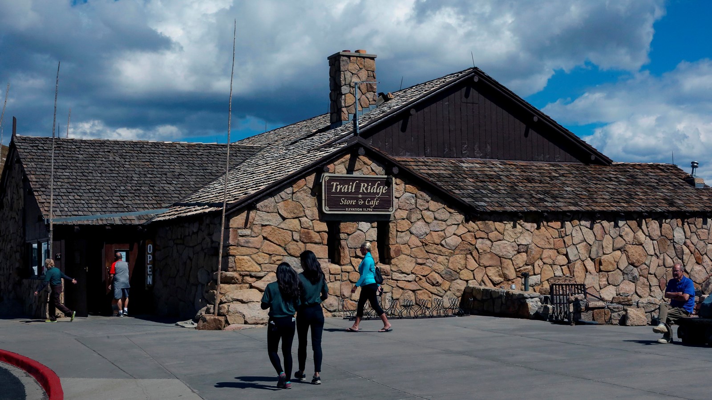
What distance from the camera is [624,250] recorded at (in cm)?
2059

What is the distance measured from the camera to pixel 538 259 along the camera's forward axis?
63.9 feet

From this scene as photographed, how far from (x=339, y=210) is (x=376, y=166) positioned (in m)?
1.50

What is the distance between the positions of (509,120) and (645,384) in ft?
51.9

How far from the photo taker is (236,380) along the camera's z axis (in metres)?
9.67

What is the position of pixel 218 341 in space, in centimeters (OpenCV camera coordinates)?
(-241, 249, 1341)

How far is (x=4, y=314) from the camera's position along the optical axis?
21.9m

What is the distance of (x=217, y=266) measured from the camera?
1638 cm

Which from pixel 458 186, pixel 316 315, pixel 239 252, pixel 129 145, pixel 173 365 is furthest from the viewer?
pixel 129 145

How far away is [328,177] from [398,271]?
281 cm

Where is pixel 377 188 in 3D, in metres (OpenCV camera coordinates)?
(0.49, -0.26, 17.48)

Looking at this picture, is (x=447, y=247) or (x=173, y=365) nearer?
(x=173, y=365)

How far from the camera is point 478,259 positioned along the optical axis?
1883 cm

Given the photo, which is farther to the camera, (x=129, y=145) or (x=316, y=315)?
(x=129, y=145)

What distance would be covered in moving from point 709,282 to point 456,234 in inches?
329

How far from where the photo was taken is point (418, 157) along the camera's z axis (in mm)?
22094

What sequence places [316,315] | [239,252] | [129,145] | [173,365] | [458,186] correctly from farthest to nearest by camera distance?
1. [129,145]
2. [458,186]
3. [239,252]
4. [173,365]
5. [316,315]

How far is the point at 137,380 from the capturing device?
9766mm

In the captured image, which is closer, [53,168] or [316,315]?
[316,315]

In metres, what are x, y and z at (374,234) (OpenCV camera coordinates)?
(0.44, 0.80, 17.61)

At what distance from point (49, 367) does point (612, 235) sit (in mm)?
14821

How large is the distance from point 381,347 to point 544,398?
445cm

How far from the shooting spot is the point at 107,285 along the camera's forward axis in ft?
69.6
